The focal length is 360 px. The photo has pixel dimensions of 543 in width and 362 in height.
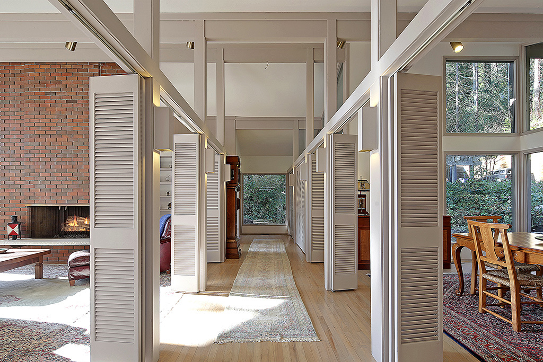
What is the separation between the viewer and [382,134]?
2.48 metres

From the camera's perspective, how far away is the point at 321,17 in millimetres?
5090

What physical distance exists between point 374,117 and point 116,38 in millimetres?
1742

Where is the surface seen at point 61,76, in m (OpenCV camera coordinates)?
(-4.10, -2.04, 6.97)

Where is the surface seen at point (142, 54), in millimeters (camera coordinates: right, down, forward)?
(-844, -829, 2340)

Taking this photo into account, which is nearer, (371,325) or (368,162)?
(371,325)

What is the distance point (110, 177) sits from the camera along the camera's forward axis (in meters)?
2.48

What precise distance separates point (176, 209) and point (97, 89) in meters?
2.38

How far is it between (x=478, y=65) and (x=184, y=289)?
6.96 m

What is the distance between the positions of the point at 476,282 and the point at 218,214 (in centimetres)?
433

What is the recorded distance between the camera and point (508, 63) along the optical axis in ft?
23.2

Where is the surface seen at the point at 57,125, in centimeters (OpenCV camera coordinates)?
(-415, -108, 693)

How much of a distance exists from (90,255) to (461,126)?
707 cm

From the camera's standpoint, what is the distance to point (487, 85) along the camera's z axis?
713cm

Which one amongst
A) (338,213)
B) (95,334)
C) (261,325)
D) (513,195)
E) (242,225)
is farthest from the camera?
(242,225)

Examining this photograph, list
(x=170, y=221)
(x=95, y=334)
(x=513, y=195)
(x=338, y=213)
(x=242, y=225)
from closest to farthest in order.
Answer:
(x=95, y=334), (x=338, y=213), (x=170, y=221), (x=513, y=195), (x=242, y=225)

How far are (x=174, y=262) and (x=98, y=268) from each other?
7.31ft

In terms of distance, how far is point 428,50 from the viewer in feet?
6.88

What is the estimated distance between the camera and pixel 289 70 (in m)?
8.60

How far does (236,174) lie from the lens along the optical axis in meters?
7.62

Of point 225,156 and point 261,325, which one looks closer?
point 261,325

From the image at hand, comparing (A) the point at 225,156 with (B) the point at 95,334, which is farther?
(A) the point at 225,156

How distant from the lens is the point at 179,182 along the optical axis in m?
4.70
